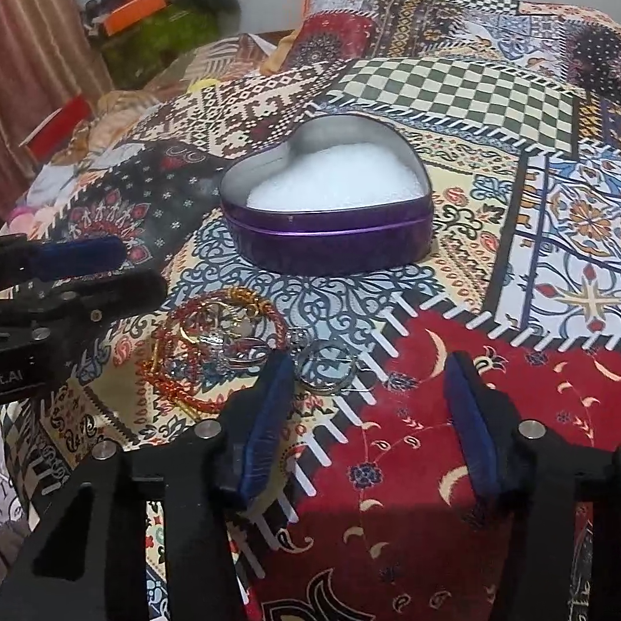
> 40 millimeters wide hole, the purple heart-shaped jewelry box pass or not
no
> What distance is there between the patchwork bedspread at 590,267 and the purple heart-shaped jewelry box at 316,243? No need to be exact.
143 millimeters
